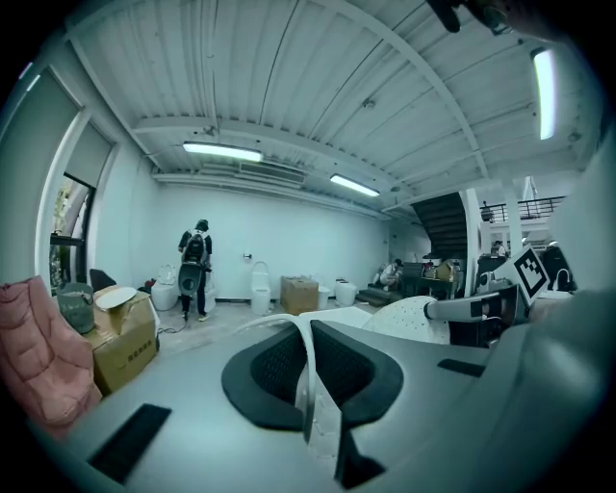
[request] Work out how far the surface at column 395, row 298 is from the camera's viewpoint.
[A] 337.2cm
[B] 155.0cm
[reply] [A] 337.2cm
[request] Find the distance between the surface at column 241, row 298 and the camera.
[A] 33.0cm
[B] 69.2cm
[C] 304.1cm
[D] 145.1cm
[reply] [C] 304.1cm
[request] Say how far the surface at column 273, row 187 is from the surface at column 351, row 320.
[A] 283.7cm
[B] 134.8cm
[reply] [A] 283.7cm
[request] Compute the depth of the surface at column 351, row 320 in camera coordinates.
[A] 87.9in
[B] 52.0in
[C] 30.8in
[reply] [B] 52.0in
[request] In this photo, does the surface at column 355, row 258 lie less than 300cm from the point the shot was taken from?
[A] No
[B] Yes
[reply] [A] No
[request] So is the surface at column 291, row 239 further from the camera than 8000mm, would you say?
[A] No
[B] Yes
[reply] [A] No
